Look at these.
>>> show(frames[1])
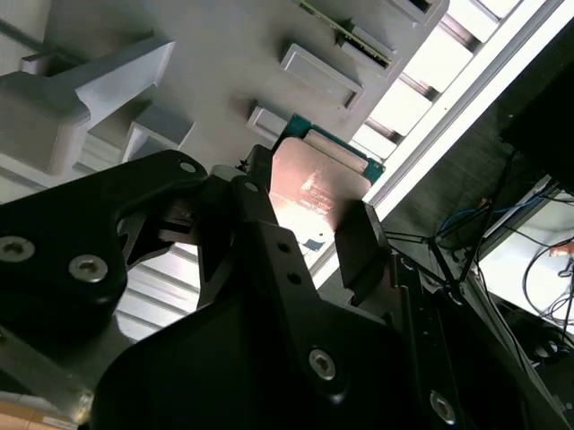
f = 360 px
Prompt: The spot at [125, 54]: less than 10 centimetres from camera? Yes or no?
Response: no

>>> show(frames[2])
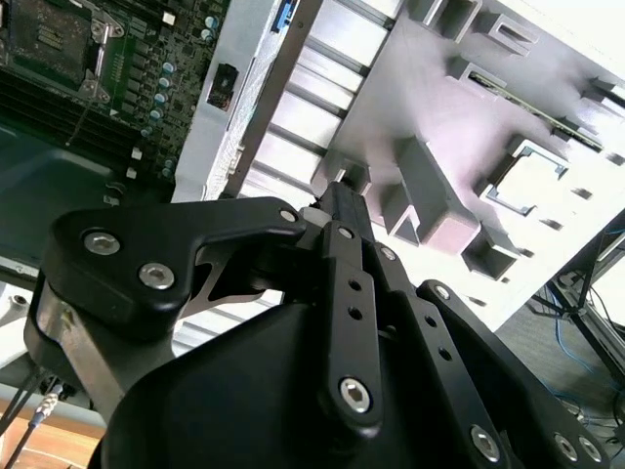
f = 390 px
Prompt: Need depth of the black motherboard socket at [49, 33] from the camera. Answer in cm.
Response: 29.6 centimetres

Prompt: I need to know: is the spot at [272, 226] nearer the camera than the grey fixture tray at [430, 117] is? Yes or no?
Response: yes

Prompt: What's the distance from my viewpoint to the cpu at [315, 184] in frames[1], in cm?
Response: 14.4 centimetres

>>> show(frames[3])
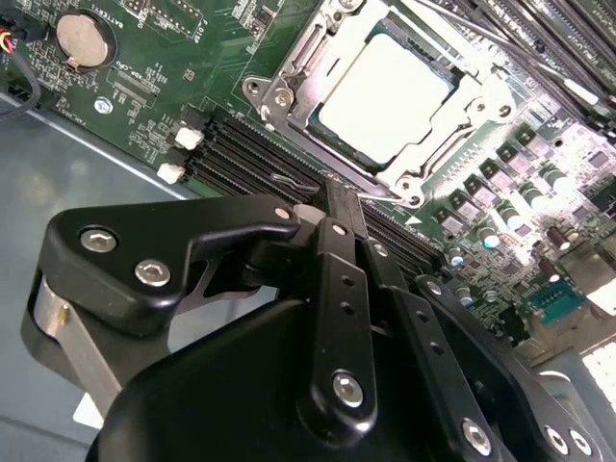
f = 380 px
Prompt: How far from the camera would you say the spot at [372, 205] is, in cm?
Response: 19.5 centimetres

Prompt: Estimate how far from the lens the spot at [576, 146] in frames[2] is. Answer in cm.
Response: 32.0 centimetres

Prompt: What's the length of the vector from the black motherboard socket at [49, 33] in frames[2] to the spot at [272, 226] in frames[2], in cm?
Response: 31.1 centimetres

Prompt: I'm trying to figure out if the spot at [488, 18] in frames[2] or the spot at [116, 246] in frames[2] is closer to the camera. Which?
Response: the spot at [116, 246] in frames[2]

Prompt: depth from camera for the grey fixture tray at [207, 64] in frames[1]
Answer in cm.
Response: 24.3 centimetres

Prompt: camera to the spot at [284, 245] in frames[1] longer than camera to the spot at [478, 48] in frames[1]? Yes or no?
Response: no

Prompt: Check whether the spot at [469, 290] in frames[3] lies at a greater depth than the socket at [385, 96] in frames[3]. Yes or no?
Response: yes

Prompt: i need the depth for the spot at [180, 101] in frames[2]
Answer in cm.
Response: 32.1 centimetres

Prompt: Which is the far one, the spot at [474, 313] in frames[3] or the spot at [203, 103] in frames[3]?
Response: the spot at [474, 313] in frames[3]

